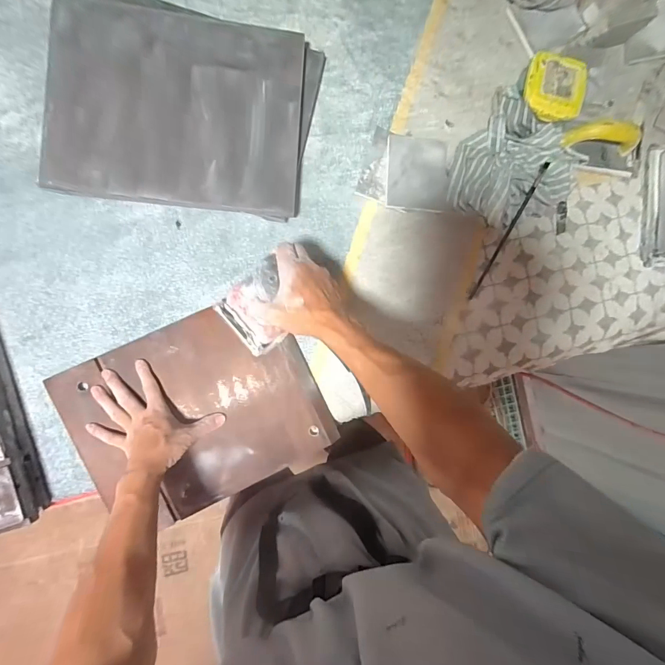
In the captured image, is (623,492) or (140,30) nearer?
(140,30)

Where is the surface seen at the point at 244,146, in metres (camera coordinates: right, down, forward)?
(-0.138, -0.291, 0.554)

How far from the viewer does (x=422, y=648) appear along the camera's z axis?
0.217 metres

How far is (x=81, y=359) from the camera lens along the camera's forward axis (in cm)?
56.4

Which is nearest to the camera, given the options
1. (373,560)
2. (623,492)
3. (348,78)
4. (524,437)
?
(373,560)

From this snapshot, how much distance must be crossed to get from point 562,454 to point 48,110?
1723 mm

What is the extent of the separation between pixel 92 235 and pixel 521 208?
2.315 ft

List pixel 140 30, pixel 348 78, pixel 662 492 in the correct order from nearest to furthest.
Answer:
pixel 140 30, pixel 348 78, pixel 662 492

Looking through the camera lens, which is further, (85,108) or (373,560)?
(85,108)

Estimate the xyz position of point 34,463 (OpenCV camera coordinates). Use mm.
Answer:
(-461, 203, 548)

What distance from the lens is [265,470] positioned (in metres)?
0.581

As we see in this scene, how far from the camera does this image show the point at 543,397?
1391mm

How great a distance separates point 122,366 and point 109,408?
65 mm

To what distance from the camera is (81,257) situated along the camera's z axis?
1.850 ft

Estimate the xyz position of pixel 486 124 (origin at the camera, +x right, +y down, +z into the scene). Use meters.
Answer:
(0.277, -0.375, 0.640)

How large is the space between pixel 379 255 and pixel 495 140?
0.304 m

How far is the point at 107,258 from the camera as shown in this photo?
0.568m

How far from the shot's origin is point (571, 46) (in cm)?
67.8

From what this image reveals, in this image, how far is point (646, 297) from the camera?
26.83 inches

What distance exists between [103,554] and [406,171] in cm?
66.5

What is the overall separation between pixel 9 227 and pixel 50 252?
0.070m

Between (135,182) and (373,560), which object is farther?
(135,182)

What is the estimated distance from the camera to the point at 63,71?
0.528 metres
